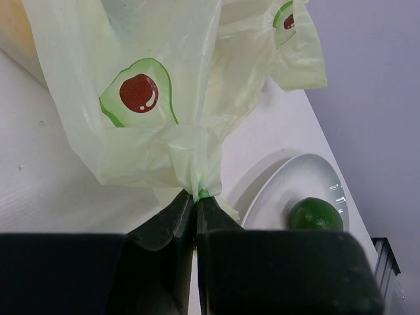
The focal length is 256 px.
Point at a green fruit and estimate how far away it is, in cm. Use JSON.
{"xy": [316, 214], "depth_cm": 33.0}
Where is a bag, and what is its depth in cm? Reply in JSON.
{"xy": [165, 86], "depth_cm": 16.6}
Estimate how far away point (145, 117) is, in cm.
16.1
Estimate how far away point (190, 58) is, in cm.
16.5
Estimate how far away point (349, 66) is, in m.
0.478
